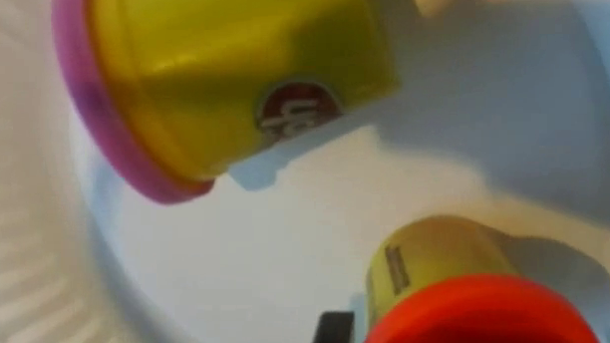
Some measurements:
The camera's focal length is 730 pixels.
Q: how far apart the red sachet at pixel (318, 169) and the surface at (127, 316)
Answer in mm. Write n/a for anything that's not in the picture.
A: n/a
Q: Range to the surface at (97, 31) in mm?
A: 139
Q: Point to the pink lid, then give the depth in mm. Write n/a for anything that's not in the picture.
A: (83, 81), 137 mm
